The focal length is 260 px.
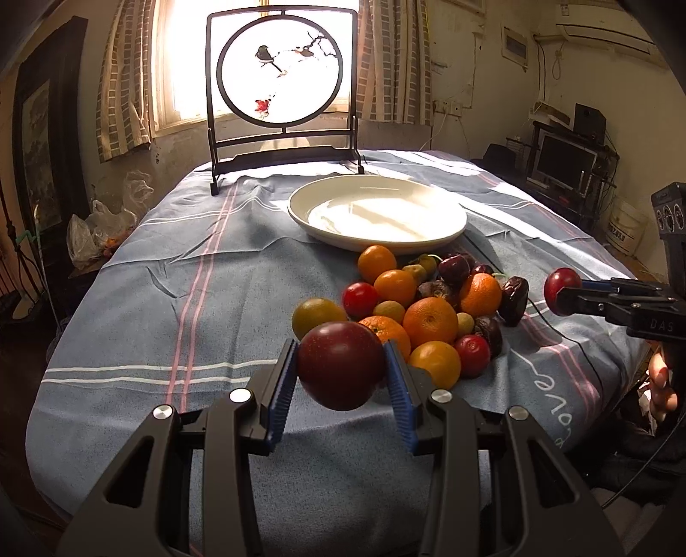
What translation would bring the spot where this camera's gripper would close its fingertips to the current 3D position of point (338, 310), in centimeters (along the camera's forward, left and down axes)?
(6.5, 0.1, -1.3)

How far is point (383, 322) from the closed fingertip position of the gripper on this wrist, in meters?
0.052

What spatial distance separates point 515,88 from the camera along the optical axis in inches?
43.00

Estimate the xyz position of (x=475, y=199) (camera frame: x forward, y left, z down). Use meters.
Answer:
(0.505, -0.297, -0.180)

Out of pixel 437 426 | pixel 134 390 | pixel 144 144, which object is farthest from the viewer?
pixel 144 144

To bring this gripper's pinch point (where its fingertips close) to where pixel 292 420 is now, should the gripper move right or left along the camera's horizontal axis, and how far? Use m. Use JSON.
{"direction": "left", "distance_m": 0.030}

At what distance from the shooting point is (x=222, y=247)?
0.317 m

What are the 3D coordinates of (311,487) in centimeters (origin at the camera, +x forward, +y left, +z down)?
(10.6, 1.5, 10.7)

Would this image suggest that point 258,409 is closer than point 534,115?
Yes

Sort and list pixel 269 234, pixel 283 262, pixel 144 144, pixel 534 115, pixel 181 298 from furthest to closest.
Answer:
pixel 534 115 → pixel 144 144 → pixel 269 234 → pixel 283 262 → pixel 181 298

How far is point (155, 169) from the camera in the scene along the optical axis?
103.4 cm

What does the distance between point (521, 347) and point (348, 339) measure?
0.181 m

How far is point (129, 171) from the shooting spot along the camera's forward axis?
35.83 inches

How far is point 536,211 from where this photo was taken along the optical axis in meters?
0.461

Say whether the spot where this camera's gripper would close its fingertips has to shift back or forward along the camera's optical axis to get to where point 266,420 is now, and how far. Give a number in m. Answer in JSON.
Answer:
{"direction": "back", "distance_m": 0.062}

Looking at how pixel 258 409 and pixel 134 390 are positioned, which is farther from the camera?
pixel 134 390

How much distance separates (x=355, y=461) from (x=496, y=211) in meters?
0.513

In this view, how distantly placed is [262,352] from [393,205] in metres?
0.322

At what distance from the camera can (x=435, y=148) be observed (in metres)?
1.293

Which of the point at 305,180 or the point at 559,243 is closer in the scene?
the point at 559,243

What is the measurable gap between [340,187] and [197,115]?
44.99 inches

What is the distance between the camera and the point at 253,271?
0.922ft

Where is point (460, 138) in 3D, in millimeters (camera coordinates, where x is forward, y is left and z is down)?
(1292, -718, -854)

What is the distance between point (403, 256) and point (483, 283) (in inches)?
4.40

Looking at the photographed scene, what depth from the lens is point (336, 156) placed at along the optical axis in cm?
61.1

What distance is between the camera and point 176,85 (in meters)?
0.877

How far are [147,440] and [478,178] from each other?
2.651ft
